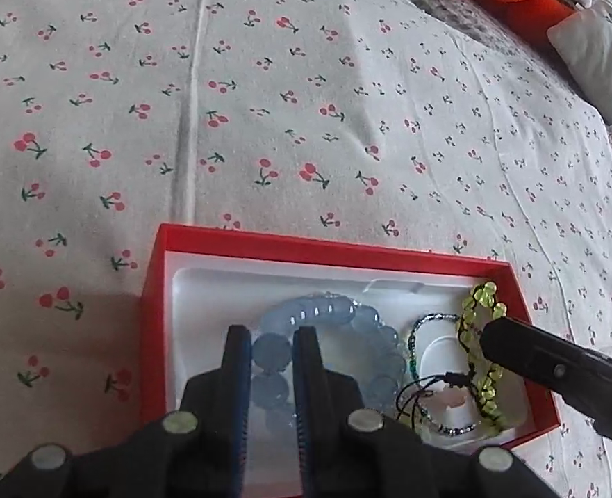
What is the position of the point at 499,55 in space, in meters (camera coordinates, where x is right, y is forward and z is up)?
(0.261, 0.484, 0.250)

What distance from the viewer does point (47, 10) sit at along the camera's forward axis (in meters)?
0.215

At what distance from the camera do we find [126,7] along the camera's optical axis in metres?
0.245

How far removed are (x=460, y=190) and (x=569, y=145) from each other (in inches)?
9.94

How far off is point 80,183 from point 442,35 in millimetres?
404

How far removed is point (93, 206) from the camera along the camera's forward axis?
17.6cm

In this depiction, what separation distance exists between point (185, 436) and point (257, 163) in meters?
0.176

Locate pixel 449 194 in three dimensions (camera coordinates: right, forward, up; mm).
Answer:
(107, 305, 40)

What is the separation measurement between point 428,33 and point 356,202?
0.266 m

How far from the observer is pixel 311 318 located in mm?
154

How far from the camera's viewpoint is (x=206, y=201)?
0.207m

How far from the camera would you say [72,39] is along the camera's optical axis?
222mm

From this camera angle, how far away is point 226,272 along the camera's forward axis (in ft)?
0.493

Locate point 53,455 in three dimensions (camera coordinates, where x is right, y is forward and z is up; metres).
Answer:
(-0.046, 0.063, -0.039)

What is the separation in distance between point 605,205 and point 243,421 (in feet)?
1.794

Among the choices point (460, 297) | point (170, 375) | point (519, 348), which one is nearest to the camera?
point (170, 375)

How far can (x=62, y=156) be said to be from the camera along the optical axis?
0.180 metres

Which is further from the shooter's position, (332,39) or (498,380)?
(332,39)

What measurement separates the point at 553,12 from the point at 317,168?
0.751 metres

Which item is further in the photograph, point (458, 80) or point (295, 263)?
point (458, 80)

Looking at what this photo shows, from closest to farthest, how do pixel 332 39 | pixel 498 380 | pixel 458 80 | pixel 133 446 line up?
pixel 133 446, pixel 498 380, pixel 332 39, pixel 458 80

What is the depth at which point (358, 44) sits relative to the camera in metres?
0.321

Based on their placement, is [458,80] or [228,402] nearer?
[228,402]
